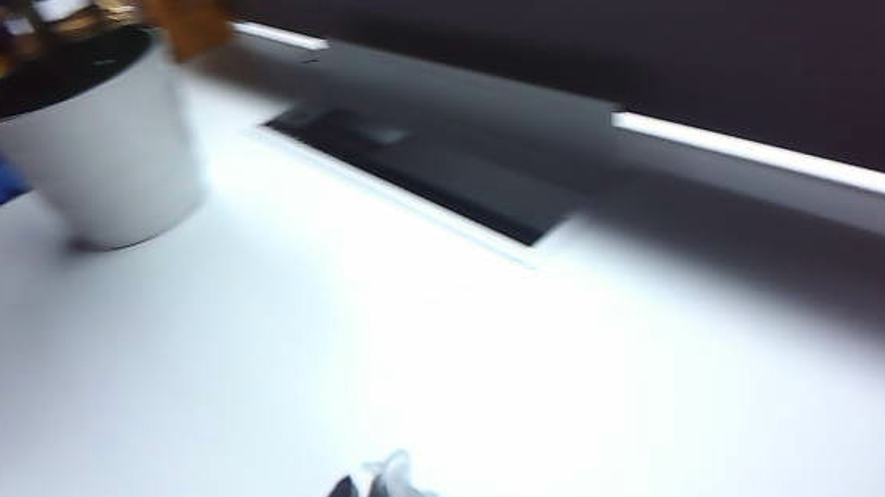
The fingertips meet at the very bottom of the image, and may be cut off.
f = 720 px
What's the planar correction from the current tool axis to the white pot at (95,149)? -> 8.5 inches left / 5.4 inches down
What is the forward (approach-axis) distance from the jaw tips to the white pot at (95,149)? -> 13.9 inches
